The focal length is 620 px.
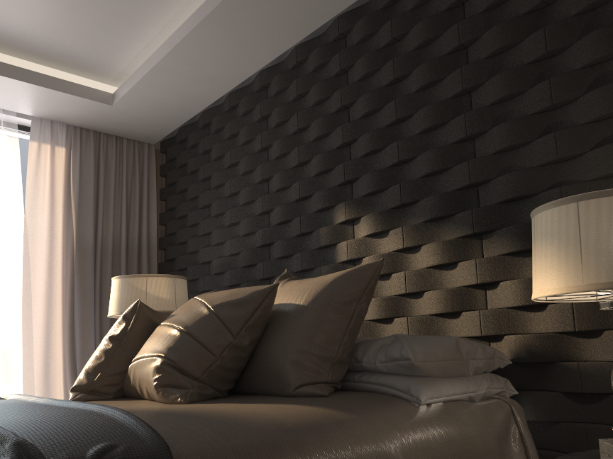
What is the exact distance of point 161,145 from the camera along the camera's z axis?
5194mm

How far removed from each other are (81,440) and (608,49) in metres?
1.90

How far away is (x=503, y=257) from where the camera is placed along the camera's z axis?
229cm

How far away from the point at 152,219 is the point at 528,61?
361cm

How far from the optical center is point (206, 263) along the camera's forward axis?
14.5 feet

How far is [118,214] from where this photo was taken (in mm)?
5045

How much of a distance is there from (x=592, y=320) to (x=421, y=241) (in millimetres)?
858

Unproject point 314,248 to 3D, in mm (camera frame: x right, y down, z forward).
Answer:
(45, 104, 3316)

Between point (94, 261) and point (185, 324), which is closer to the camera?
point (185, 324)

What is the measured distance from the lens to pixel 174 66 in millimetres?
3879

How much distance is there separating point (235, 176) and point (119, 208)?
134 cm

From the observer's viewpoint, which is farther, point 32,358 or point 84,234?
point 84,234

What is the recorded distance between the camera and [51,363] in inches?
174

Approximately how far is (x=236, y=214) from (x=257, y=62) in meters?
0.96

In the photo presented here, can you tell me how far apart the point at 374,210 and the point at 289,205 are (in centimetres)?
72

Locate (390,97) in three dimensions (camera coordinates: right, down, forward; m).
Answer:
(0.40, -0.62, 2.92)

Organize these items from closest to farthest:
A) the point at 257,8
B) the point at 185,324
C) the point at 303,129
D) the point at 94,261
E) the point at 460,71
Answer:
1. the point at 185,324
2. the point at 460,71
3. the point at 257,8
4. the point at 303,129
5. the point at 94,261

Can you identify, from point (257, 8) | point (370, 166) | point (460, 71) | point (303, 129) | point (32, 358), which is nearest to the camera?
point (460, 71)

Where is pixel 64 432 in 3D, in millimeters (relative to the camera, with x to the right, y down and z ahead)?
(-537, 453, 1437)

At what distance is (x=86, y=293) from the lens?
4.68 metres

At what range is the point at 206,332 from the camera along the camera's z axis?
218 cm

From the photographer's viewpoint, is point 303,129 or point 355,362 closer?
point 355,362

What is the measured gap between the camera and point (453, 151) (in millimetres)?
2550
